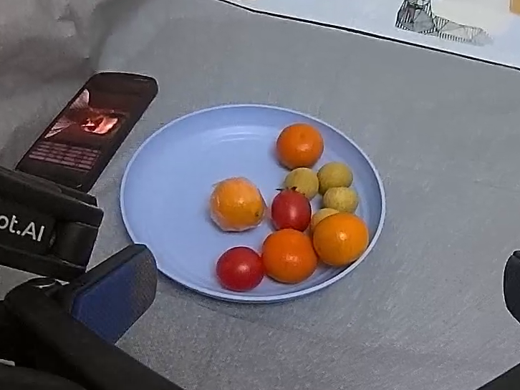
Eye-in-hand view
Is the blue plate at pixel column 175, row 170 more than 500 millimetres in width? No.
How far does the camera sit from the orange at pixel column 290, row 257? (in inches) Looks like 13.4 inches.
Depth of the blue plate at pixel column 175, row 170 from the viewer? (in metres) About 0.412 metres from the camera.
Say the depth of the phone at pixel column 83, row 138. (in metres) About 0.427 metres.
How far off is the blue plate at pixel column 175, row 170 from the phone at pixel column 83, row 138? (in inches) 3.7 inches
